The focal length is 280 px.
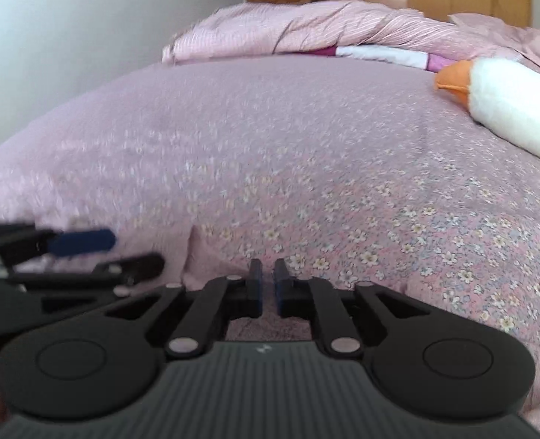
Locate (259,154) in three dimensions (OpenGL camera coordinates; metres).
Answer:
(-0.011, 0.067, -0.279)

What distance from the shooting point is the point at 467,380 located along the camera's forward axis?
39 millimetres

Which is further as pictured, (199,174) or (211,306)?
(199,174)

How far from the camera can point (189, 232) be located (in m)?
0.193

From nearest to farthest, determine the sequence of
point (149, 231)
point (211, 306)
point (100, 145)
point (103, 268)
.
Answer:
1. point (211, 306)
2. point (103, 268)
3. point (149, 231)
4. point (100, 145)

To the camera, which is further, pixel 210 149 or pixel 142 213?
pixel 210 149

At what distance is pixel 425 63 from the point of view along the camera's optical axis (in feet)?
2.013

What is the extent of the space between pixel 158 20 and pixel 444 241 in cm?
238.1

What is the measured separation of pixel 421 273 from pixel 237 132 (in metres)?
0.258

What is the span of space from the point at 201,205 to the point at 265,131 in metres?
0.143

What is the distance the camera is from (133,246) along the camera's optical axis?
186 millimetres

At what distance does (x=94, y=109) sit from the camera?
501 mm

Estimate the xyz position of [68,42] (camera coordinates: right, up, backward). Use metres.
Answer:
(-1.245, 1.058, -1.089)

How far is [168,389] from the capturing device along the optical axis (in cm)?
4.3

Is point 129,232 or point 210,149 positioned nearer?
point 129,232

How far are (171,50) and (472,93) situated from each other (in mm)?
839

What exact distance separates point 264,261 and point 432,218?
133 millimetres

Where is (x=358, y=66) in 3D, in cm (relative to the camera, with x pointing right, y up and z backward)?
(22.3, 37.7, -58.7)

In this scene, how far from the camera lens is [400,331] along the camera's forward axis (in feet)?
0.197

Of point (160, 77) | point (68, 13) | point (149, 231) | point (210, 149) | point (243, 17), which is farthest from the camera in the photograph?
point (68, 13)

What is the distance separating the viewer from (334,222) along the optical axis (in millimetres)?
198

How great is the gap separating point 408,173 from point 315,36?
0.680m

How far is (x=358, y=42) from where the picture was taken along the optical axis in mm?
674
